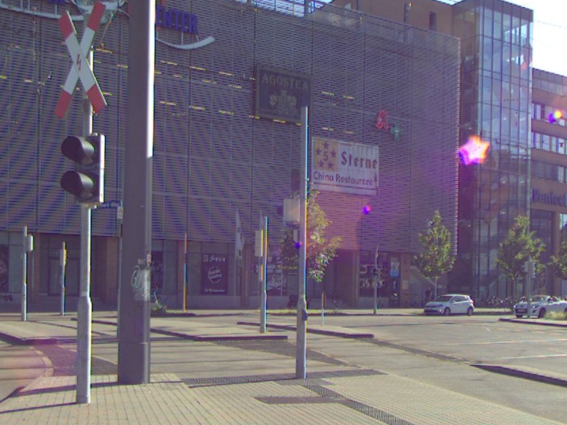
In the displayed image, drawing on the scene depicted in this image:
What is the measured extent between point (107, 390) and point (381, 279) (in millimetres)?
53442

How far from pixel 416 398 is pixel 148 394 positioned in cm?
359

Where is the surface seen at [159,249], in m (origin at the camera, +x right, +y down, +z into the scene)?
(-8.83, 2.56, 49.06)

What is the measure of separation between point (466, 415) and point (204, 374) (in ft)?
15.3

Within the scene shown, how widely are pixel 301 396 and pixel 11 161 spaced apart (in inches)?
1507

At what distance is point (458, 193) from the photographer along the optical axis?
74.5 meters

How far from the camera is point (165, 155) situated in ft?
161

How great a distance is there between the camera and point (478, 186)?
71574 mm

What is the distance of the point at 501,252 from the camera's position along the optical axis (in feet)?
193

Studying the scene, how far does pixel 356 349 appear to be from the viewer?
17352mm

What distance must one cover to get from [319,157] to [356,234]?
699cm

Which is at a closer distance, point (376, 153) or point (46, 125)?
point (46, 125)

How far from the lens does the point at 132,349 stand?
9697 millimetres

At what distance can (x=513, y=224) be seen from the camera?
194 feet

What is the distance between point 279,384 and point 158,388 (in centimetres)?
226

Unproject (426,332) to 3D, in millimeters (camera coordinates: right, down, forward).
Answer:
(4859, 3985, 24332)

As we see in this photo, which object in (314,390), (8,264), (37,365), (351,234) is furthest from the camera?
(351,234)

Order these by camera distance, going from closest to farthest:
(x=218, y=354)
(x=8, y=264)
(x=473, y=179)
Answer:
1. (x=218, y=354)
2. (x=8, y=264)
3. (x=473, y=179)

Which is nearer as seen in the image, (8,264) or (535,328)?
(535,328)

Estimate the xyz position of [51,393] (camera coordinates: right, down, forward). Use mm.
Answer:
(-2811, 2111, 8173)

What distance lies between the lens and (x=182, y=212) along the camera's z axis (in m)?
49.7

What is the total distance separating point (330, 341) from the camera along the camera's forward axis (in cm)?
1940
